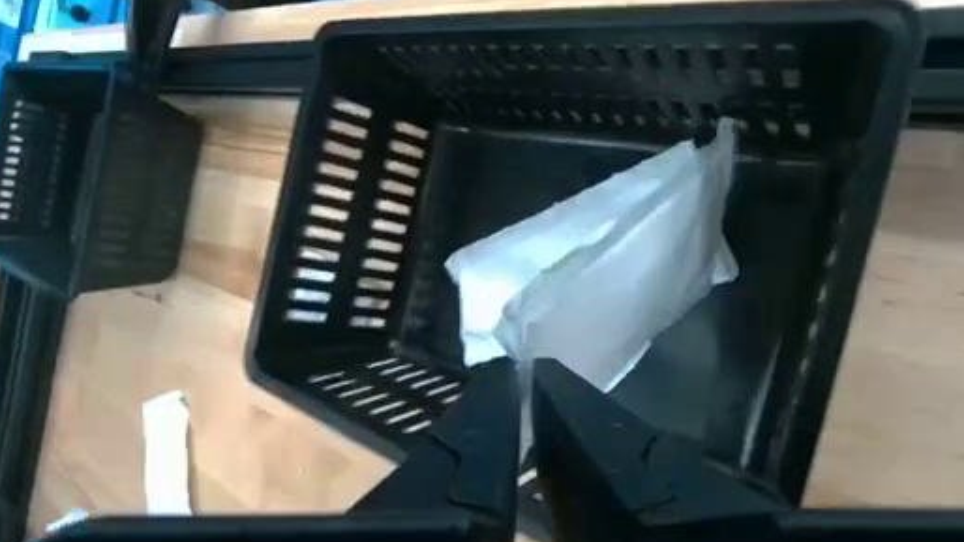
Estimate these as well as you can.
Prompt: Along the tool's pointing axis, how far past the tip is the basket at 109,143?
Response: 181 mm

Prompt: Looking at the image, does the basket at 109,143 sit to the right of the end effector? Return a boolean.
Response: false

